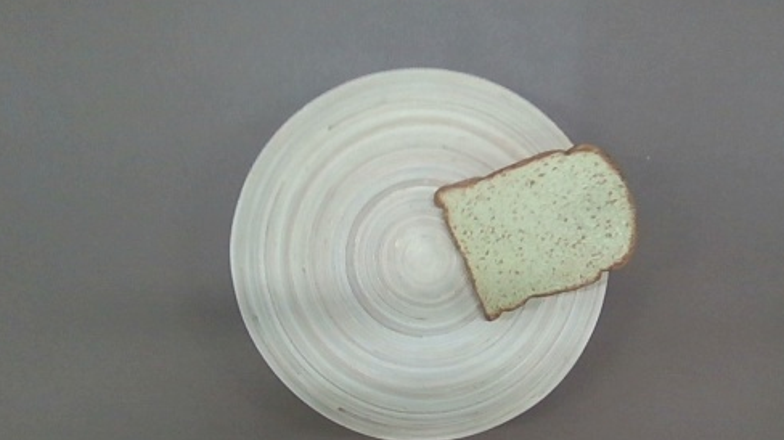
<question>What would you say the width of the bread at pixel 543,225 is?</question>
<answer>5.5in.</answer>
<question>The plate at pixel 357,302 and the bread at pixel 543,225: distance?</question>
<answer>6.6in.</answer>
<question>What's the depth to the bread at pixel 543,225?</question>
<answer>19.2in.</answer>
